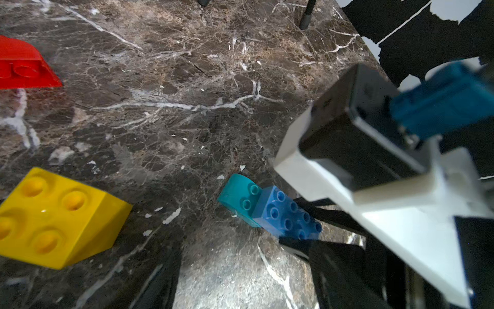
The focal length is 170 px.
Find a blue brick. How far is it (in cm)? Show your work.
Pixel: (278, 215)
Edge pixels: (273, 235), (297, 205)
Size in pixels = √((297 − 273)² + (235 − 205)²) = 38 px
Real size ≈ 3.3 cm
Depth = focal length × real size / size in pixels = 170 × 3.3 / 38 = 14.8 cm
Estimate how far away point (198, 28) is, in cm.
24.8
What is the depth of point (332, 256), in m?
0.078
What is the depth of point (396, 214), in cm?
6.9
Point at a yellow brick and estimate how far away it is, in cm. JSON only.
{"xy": [62, 220], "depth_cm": 7.5}
